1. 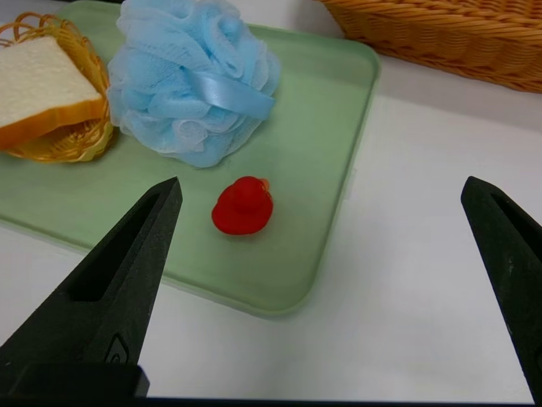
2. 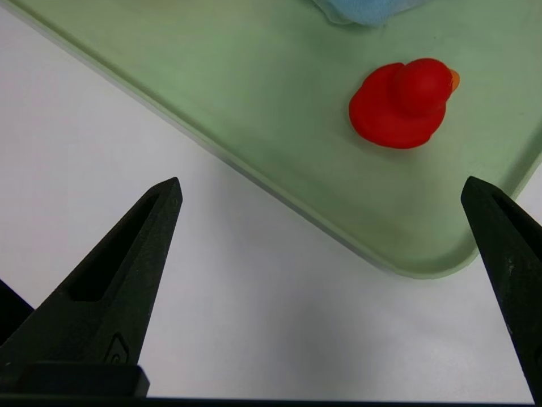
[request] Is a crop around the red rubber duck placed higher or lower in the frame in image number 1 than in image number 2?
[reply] lower
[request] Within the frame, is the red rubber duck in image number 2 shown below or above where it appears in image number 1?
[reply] above
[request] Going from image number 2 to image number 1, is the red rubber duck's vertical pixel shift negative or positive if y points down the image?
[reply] positive
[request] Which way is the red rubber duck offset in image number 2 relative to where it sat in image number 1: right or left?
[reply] right
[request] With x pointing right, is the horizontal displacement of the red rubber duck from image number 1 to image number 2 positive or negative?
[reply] positive
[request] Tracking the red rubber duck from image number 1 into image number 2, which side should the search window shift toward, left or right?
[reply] right
